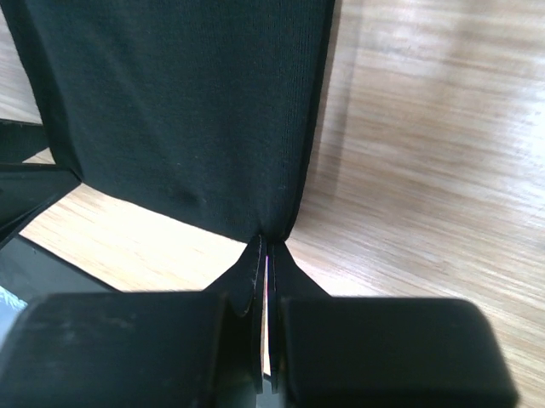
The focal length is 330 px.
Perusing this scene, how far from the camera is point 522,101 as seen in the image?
0.096m

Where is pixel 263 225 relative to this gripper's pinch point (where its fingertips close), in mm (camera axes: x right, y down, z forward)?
(-2, -8, 3)

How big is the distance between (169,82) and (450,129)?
11.1 centimetres

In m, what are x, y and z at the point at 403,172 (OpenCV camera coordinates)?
(0.047, -0.011, 0.121)

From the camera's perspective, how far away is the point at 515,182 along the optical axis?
10.6 cm

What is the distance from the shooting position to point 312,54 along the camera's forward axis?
111 millimetres

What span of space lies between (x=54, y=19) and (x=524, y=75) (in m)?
0.192

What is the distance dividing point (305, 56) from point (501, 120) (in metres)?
0.064

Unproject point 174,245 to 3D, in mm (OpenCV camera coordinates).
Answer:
(-61, 26, 205)

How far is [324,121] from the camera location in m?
0.126

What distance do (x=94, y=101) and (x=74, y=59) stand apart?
21 millimetres

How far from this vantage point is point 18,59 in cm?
19.4

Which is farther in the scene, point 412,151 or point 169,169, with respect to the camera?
point 169,169

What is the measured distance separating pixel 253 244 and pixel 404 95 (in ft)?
0.246

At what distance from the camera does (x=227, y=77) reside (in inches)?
5.05

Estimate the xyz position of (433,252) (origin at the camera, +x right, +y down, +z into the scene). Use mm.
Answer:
(62, 19, 129)

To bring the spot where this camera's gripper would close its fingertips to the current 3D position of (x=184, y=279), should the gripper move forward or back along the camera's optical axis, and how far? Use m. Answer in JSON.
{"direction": "forward", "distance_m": 0.067}

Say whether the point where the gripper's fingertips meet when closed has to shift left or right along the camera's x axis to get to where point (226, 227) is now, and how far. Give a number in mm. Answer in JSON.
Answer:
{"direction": "left", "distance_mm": 20}

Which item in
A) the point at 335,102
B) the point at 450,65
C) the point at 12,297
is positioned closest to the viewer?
the point at 450,65

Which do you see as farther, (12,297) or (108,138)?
(12,297)

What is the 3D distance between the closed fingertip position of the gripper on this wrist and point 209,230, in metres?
0.040

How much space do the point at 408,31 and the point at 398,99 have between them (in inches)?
0.80

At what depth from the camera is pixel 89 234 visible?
24.7 centimetres

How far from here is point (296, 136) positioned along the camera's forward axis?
12.6cm

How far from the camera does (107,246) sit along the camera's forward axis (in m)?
0.244

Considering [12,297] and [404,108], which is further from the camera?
[12,297]

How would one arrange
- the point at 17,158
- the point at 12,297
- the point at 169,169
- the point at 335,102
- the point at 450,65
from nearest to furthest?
1. the point at 450,65
2. the point at 335,102
3. the point at 169,169
4. the point at 17,158
5. the point at 12,297
